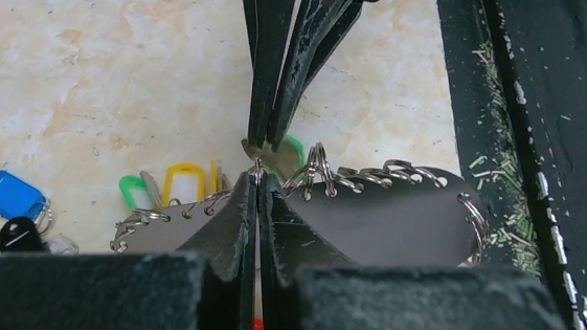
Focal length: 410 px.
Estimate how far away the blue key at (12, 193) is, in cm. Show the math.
True span ≈ 2.2 cm
Endpoints: (0, 214), (20, 180)
Apparent span = √((20 − 0)² + (214 − 180)²) = 39 px
Depth = focal length × true span / apparent span = 410 × 2.2 / 39 = 23.1 cm
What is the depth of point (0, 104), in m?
0.28
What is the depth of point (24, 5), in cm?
34.0
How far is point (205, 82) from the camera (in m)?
0.28
